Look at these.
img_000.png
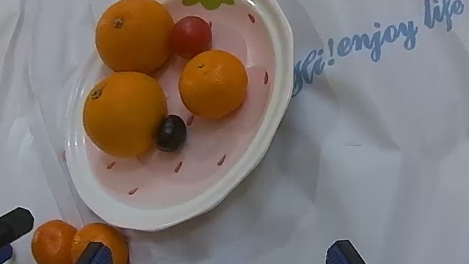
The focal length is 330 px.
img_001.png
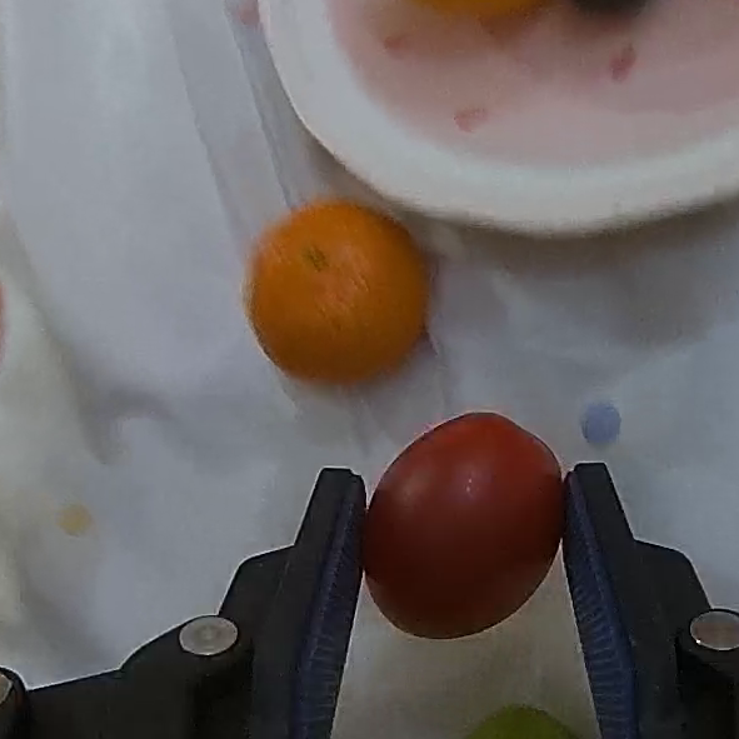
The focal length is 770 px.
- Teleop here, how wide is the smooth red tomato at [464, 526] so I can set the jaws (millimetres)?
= 30
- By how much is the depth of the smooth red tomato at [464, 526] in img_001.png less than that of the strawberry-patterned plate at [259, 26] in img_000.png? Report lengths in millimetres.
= 95
